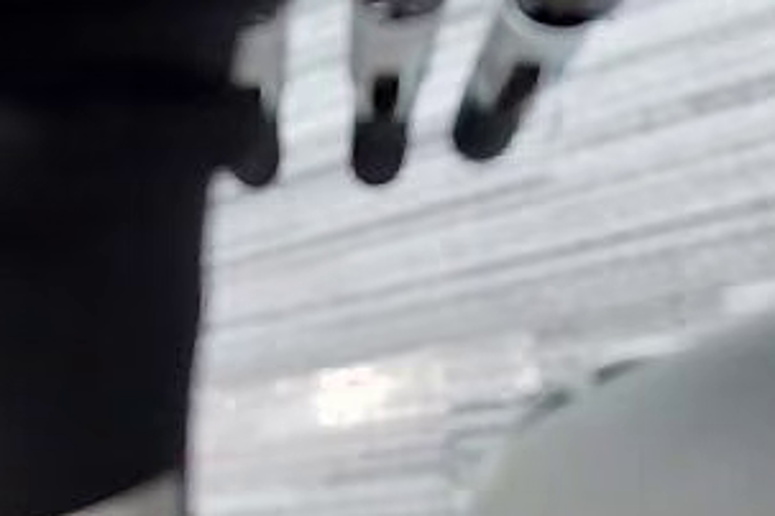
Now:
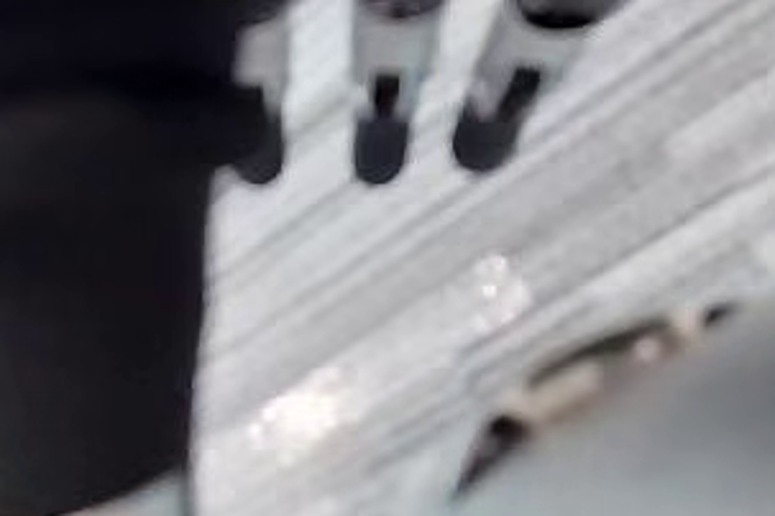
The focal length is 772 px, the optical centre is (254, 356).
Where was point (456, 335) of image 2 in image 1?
[456, 390]
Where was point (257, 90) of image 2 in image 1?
on the gripper
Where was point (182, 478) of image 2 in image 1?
on the gripper
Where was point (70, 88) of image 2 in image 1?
on the gripper
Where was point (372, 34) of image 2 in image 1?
on the gripper
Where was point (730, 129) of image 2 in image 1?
out of view
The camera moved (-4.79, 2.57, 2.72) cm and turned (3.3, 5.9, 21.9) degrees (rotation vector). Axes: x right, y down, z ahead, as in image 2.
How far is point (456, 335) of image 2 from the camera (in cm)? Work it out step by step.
Match in image 1: (456, 390)
Lens distortion: small
Corrected for the turn = (456, 390) rotated by (-3.3, -5.9, -21.9) degrees = (382, 371)
Parallax in x = 382 − 456 = -74 px
Pixels from centre = 382 − 254 = 128 px
Depth = (focal length × move right − pixels from centre × move ahead) / parallax = (772 × (-4.79) − 128 × 2.72) / (-74) = (-3697.88 − 348.16) / (-74) = -4046.04 / (-74) = 54.7 cm
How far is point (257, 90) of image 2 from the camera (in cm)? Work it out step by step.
Match in image 1: it moves with the camera, so can't triangulate
Depth ≈ 5.3 cm
